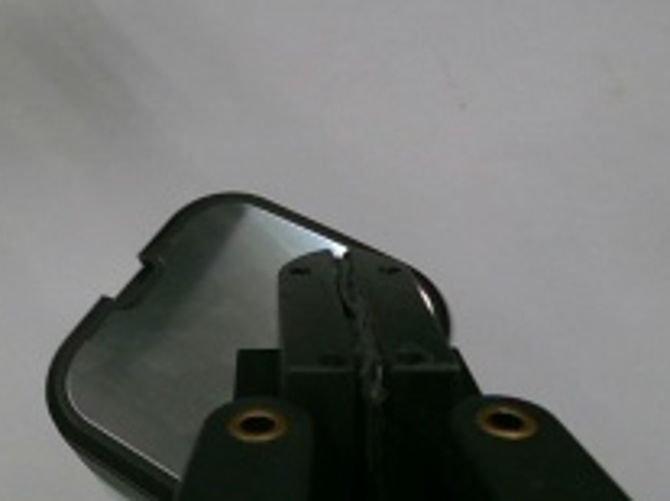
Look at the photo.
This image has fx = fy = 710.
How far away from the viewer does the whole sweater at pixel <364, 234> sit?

whole sweater not found

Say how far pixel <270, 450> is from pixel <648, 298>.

approximately 0.236 m

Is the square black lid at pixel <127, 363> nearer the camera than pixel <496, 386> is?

yes

